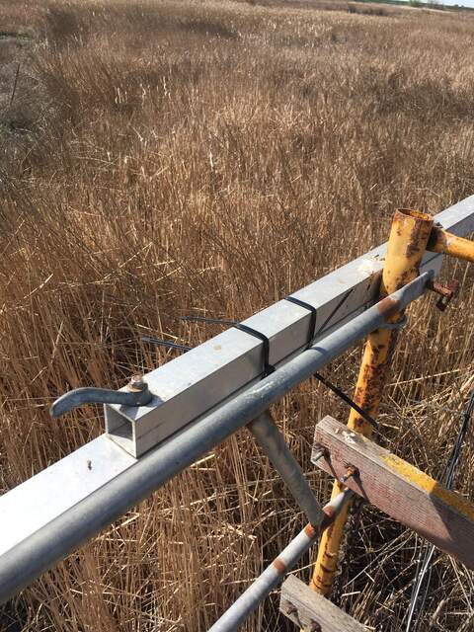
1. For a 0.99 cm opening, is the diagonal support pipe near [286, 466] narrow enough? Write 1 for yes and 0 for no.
0
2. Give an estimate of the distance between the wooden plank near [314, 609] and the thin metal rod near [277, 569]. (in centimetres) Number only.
13.9
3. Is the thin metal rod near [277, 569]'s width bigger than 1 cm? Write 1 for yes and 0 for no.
1
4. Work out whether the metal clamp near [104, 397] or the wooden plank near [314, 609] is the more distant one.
wooden plank
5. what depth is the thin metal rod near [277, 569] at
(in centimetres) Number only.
108.3
